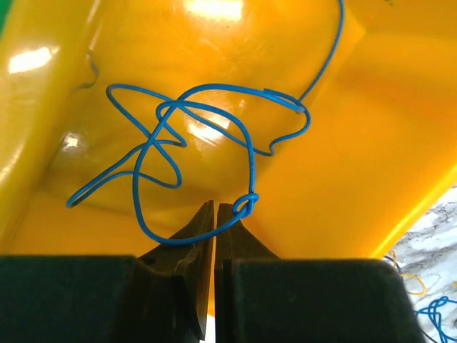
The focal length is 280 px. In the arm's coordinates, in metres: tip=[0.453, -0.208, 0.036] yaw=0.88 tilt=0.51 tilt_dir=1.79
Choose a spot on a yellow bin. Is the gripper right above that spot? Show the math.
Yellow bin: pixel (343, 189)
Going straight down, the gripper lands at: (212, 198)
Gap right in the image ≈ 0.043 m
Gap up in the image ≈ 0.026 m
Image right, in the arm's axes = (cos(yaw), sin(yaw)) = (cos(0.88), sin(0.88)) = (0.637, 0.771)
Image up, in the arm's axes = (-sin(yaw), cos(yaw)) = (-0.771, 0.637)
Move = gap right · image right + gap up · image up = 0.043 · (0.637, 0.771) + 0.026 · (-0.771, 0.637) = (0.007, 0.050) m
New position = tip + move = (0.453, -0.208) + (0.007, 0.050) = (0.460, -0.158) m
Distance to move = √(0.007² + 0.050²) = 0.050 m
Lined up (within 0.02 m)? 0.050 ≥ 0.02, so no
